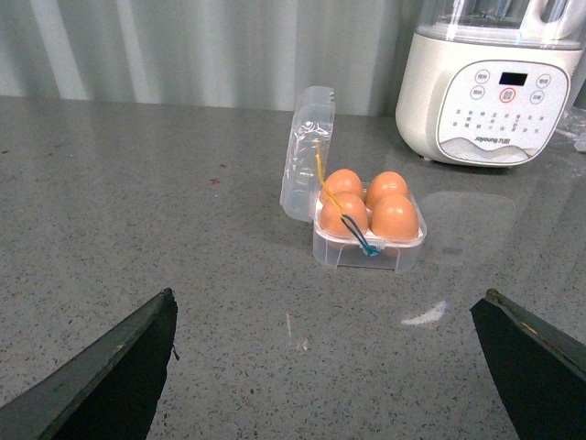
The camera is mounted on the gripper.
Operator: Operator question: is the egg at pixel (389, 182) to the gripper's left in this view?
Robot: No.
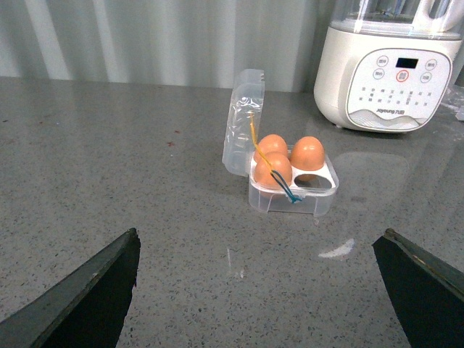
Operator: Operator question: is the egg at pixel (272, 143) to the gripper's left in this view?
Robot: No.
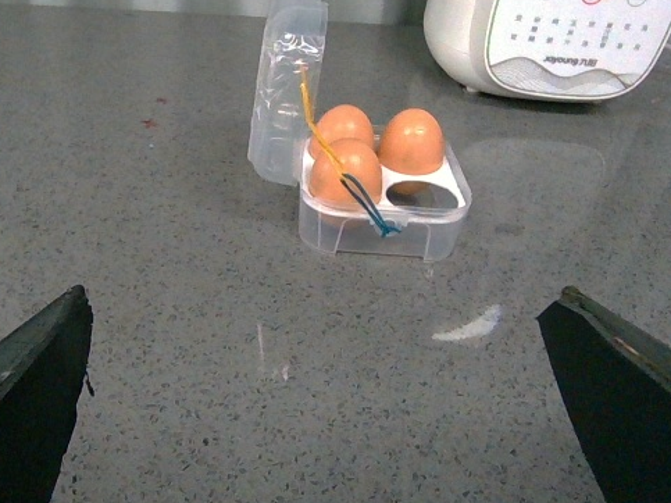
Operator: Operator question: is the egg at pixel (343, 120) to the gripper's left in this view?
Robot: No.
